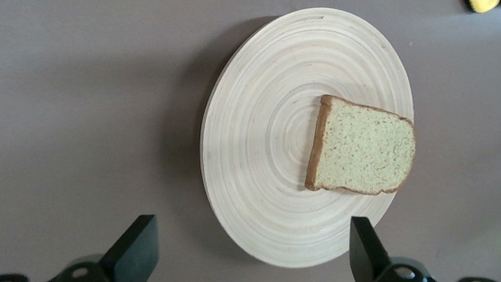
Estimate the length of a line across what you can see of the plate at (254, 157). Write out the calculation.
Physical size: about 30.0 cm
Edge pixels: (272, 264), (335, 9)
Size in the image = sqrt((335 - 272)^2 + (264 - 9)^2) = 263 px
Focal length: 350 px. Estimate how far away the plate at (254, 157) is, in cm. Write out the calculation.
Distance from the camera = focal length * physical size / size in the image = 350 * 30.0 / 263 = 39.9 cm
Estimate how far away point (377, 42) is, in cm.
43.7
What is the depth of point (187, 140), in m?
0.373
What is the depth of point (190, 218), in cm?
38.4
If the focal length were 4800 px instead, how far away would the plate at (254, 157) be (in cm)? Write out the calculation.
Distance from the camera = focal length * physical size / size in the image = 4800 * 30.0 / 263 = 547.5 cm
